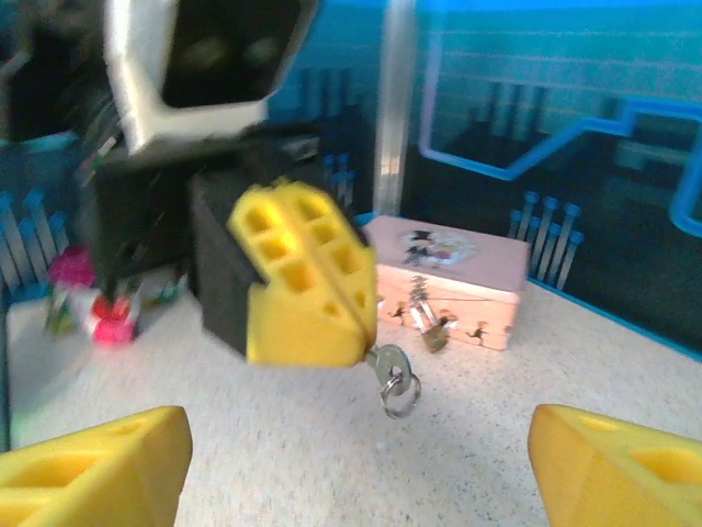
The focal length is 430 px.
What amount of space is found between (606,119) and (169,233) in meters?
0.655

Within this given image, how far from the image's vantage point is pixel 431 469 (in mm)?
385

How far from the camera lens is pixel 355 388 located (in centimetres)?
47.4

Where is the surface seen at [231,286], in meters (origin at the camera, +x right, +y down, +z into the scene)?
(-0.037, 0.006, 0.133)

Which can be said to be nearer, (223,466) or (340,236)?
(340,236)

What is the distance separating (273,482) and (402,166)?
2.437 feet

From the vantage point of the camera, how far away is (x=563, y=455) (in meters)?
0.080

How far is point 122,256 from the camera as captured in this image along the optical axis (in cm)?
14.9

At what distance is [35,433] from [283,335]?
40.6 cm

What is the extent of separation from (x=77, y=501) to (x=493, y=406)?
456mm

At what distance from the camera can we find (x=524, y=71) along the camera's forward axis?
68.8 cm

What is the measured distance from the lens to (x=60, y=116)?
21.3 centimetres

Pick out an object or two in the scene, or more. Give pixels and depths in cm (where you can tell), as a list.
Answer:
- pink box [449, 269]: 55.2 cm
- padlock [437, 333]: 54.0 cm
- small ring [400, 393]
- key [393, 366]

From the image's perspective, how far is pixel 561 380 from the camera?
1.641ft

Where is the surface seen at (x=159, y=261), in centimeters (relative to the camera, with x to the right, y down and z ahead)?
(-7.3, -0.2, 16.1)

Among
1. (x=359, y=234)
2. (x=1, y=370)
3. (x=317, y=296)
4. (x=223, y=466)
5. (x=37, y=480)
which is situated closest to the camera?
(x=37, y=480)

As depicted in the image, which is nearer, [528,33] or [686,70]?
[686,70]

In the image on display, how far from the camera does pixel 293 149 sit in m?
0.186
